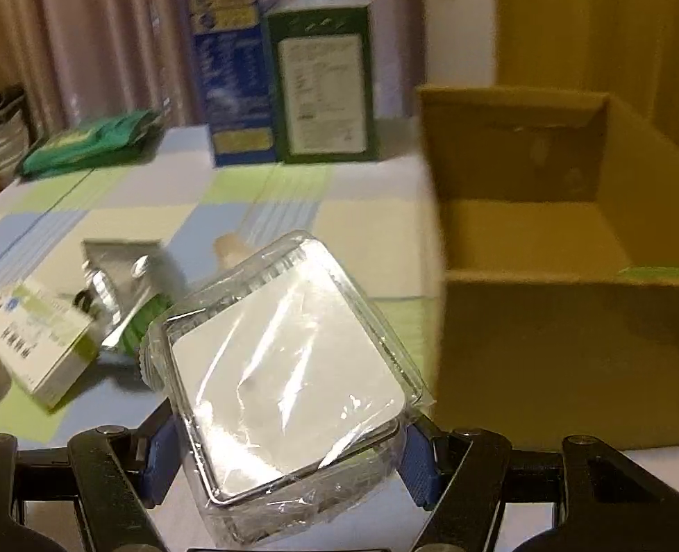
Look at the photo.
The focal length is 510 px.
<question>In this picture, how far from the camera is the surface at (357,297) in cm? Leave out the unit.</question>
<answer>13.9</answer>
<question>What's the depth to the surface at (246,235) in cm? Leave out the unit.</question>
<answer>52.4</answer>
<question>distance camera the surface at (567,220)
[cm] Leave out the unit.</question>
<answer>51.2</answer>
<question>i need the depth for the surface at (618,411)
[cm] Leave out the unit.</question>
<answer>26.1</answer>
<question>Where along the depth axis is the surface at (372,437), counting from the camera in cm? Leave out the unit.</question>
<answer>12.0</answer>
<question>Figure out whether the surface at (473,255) or the surface at (143,227) is nearer the camera.</question>
<answer>surface at (473,255)</answer>
<question>What is the direct line distance between the surface at (473,255) and the surface at (246,235) in cm? Leave out the unit.</question>
<answer>22.7</answer>
